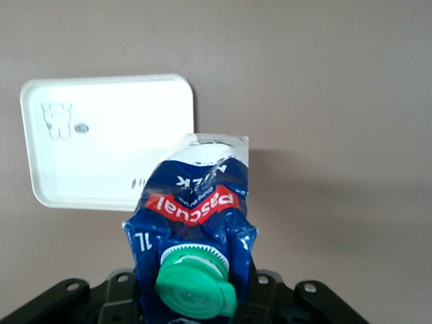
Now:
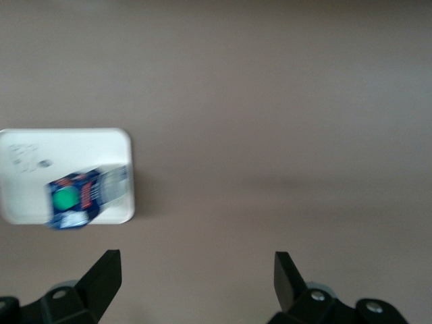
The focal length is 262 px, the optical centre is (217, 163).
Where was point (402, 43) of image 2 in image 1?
out of view
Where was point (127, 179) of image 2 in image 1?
hidden
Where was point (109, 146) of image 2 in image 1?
[163, 101]
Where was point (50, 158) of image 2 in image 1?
[88, 122]
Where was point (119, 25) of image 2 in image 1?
out of view
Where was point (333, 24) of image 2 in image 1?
out of view
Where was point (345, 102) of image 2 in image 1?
out of view
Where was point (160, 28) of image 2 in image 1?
out of view
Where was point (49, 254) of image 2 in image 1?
[88, 247]
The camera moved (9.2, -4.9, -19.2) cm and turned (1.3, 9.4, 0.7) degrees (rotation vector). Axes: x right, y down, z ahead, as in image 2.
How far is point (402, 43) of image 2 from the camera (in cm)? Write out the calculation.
In image 1: out of view, so can't triangulate
Depth ≈ 54.8 cm
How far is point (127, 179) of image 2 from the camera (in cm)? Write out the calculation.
In image 1: hidden, so can't triangulate
Depth ≈ 59.7 cm
